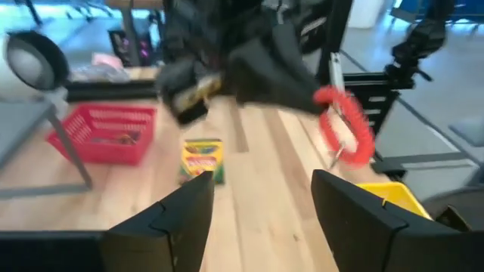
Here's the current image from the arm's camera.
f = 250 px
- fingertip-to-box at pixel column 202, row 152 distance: 34.7 centimetres.
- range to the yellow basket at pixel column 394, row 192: 34.1 centimetres.
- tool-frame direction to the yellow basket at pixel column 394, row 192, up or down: Down.
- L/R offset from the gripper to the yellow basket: Right: 20.1 centimetres.
